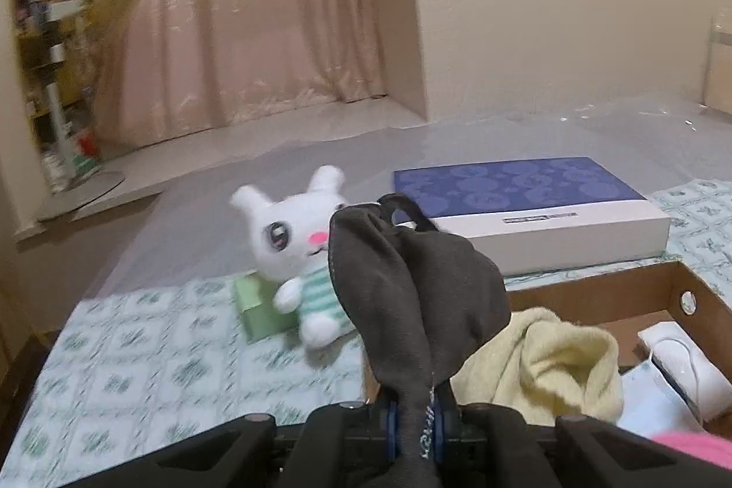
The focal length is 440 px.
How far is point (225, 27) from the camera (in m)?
1.517
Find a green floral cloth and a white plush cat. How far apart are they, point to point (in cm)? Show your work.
Green floral cloth: pixel (143, 370), depth ≈ 41.1 cm
White plush cat: pixel (288, 233), depth ≈ 40.6 cm
Gap across the image ≈ 23.6 cm
Depth gap = 41.1 − 40.6 = 0.5 cm
Distance = √(gap across the image² + depth gap²) = √(23.6² + 0.5²) = 23.6 cm
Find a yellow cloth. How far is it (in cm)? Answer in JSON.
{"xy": [547, 367], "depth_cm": 33.0}
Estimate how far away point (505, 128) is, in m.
1.097
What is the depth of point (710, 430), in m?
0.292
